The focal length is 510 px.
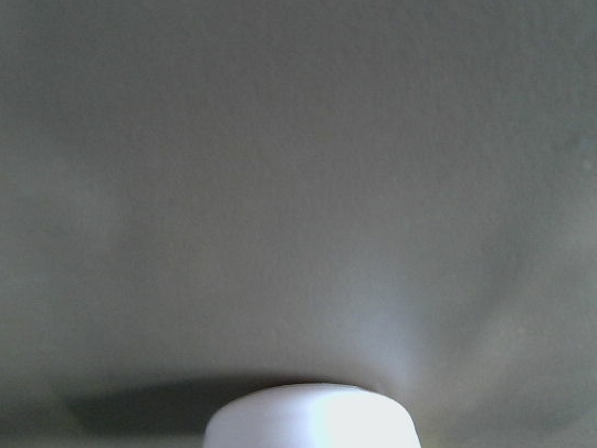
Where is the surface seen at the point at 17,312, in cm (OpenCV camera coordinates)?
(-6.1, 1.9, 11.0)

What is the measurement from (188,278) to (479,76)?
6.2 centimetres

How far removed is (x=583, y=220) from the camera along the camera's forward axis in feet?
0.265

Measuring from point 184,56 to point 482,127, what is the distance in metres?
0.039

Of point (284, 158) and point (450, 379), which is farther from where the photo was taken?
point (450, 379)

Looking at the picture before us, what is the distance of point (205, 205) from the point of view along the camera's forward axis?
0.263ft

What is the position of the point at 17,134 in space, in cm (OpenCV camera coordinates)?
(-3.9, -1.2, 6.9)

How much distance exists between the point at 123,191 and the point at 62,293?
0.124ft

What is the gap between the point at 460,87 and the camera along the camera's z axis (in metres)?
0.062

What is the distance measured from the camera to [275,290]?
0.100m

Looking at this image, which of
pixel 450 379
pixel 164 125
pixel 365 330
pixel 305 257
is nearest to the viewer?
pixel 164 125

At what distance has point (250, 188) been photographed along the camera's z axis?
0.077 m

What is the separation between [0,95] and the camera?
6.4 centimetres

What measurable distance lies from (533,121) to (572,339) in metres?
0.066

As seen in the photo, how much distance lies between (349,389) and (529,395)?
1.96 inches

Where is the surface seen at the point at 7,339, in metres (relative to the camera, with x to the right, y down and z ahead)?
(-0.070, 0.028, 0.121)

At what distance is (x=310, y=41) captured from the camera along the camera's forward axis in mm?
58

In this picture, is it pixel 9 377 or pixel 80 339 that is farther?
pixel 9 377

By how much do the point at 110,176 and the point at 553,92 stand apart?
6.1 cm

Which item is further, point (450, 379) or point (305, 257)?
point (450, 379)

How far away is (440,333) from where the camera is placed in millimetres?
112

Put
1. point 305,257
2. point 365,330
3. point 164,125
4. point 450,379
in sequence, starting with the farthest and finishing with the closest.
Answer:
1. point 450,379
2. point 365,330
3. point 305,257
4. point 164,125

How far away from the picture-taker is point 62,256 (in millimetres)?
93
